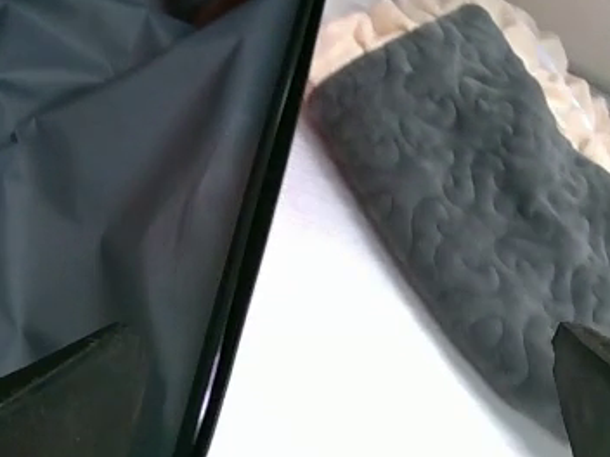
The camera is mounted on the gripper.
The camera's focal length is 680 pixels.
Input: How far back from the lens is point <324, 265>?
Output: The camera's distance to point <324, 265> comes out to 17.1 inches.
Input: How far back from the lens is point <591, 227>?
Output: The camera's distance to point <591, 227> comes out to 19.3 inches.
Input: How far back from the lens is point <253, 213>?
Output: The camera's distance to point <253, 213> comes out to 11.5 inches.
